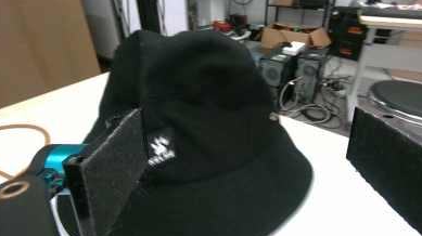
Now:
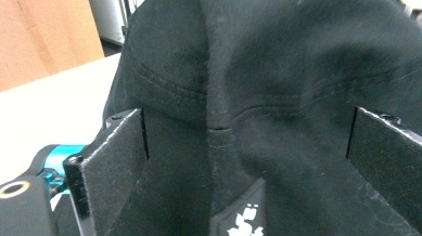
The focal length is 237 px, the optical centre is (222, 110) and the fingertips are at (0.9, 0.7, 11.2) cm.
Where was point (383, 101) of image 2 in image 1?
[238, 91]
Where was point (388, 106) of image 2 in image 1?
[242, 93]
